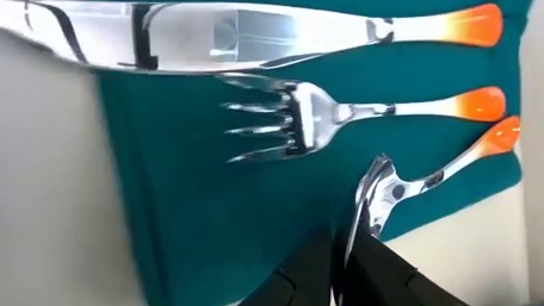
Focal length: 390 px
Prompt: Measure the straight-line distance from the spot at pixel (322, 287) to the spot at pixel (135, 60).
[A] 110 mm
[B] 73 mm
Response: [B]

Prompt: What distance separates the fork at (316, 114) from the camera?
[A] 135 mm
[B] 29 mm
[C] 293 mm
[D] 63 mm
Response: [A]

Prompt: the depth at the spot at pixel (415, 141)?
[A] 173 mm
[B] 89 mm
Response: [A]

Prompt: In this picture, how far from the camera is the spot at pixel (135, 60)?
[A] 48 mm
[B] 101 mm
[C] 23 mm
Response: [B]

Prompt: Please determine how far apart the spot at pixel (121, 204) and the fork at (316, 114) are.
[A] 134 mm
[B] 70 mm
[C] 37 mm
[D] 256 mm
Response: [B]

Prompt: In terms of distance to the camera, which is greater: the spot at pixel (322, 287) or the spoon at (424, 180)?
[A] the spot at pixel (322, 287)
[B] the spoon at (424, 180)
Response: [B]

Prompt: what is distance of the spot at pixel (63, 228) to the camera
[A] 91 mm
[B] 46 mm
[C] 365 mm
[D] 183 mm
Response: [A]

